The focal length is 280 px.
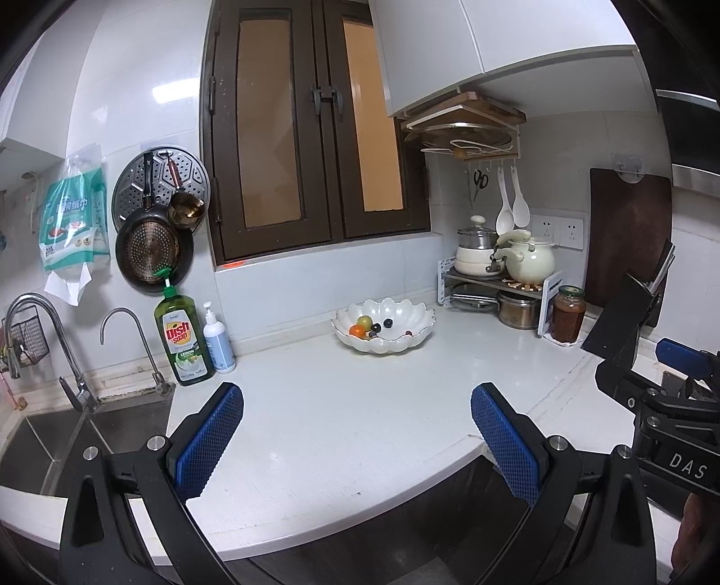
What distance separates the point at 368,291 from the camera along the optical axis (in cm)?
90.0

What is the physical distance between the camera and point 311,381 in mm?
611

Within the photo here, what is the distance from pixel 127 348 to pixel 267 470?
0.590 meters

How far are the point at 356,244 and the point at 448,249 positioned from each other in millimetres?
383

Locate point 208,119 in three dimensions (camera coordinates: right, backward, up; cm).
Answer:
(-43.5, -58.7, 54.6)

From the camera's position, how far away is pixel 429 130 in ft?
2.042

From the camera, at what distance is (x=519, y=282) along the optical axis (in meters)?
0.723

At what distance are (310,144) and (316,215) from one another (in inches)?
9.23

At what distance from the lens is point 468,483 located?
0.406m

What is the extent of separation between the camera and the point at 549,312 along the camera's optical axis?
0.642 meters

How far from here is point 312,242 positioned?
84.3 centimetres

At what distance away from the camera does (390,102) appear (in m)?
0.712

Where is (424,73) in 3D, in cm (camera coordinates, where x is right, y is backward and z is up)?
(18.6, -54.6, 63.9)

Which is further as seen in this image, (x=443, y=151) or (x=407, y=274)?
(x=407, y=274)

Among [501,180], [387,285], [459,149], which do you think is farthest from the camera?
[387,285]

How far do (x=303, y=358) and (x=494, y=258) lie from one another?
64.1 cm

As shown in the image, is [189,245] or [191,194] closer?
[191,194]

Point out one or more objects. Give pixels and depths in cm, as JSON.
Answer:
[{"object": "fruit bowl", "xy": [395, 344], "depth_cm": 64.7}, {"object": "tabletop", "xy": [343, 405], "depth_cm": 52.3}]
